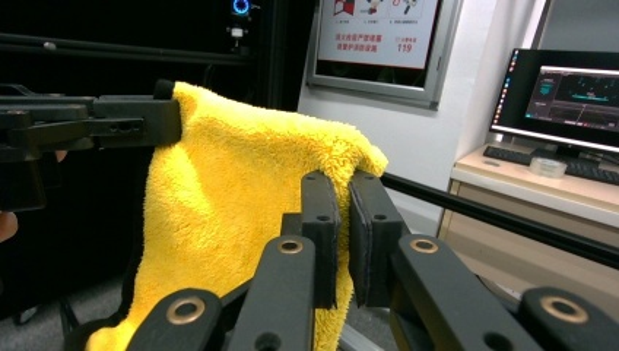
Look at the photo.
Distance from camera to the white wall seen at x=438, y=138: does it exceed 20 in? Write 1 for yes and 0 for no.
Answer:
1
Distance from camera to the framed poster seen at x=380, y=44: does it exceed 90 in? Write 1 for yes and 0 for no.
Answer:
0
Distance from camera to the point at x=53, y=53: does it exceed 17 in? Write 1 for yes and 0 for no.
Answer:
1
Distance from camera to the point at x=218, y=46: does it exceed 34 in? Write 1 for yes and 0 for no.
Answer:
1
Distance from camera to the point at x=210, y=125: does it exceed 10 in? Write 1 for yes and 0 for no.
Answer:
0
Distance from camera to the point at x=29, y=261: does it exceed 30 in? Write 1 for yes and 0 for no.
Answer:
1
